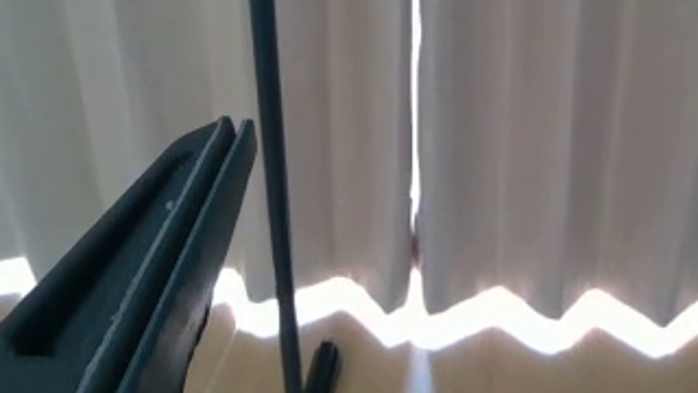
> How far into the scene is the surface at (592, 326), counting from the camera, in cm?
112 centimeters
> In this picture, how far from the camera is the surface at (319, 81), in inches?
39 inches
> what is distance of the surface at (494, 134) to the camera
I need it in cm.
99 centimeters
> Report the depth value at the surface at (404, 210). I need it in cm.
108 centimeters
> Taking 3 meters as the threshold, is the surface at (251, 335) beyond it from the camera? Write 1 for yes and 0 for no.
0
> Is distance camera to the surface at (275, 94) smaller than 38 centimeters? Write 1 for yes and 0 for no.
0
